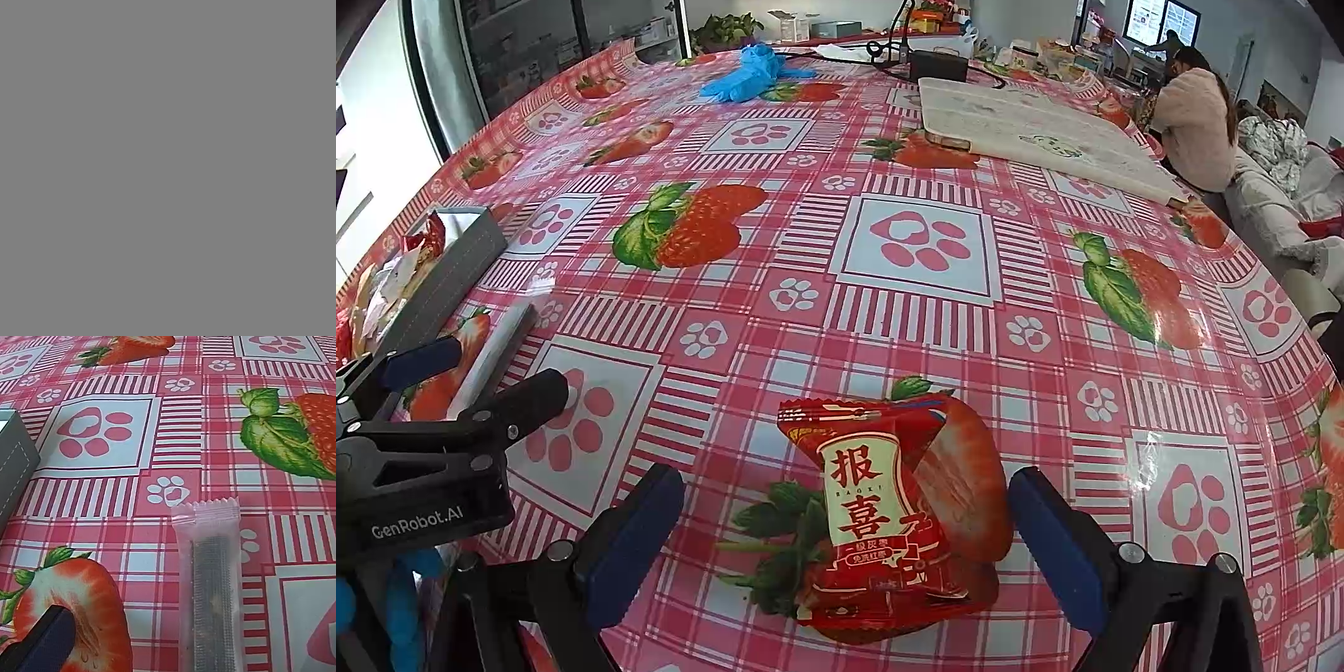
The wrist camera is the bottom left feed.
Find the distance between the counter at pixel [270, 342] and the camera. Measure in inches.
9.5 in
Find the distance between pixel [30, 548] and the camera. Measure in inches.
5.4 in
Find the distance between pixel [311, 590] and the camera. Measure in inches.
4.4 in
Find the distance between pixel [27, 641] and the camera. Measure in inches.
3.2 in
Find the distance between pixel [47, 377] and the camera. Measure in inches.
9.3 in
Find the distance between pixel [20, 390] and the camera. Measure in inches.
9.0 in
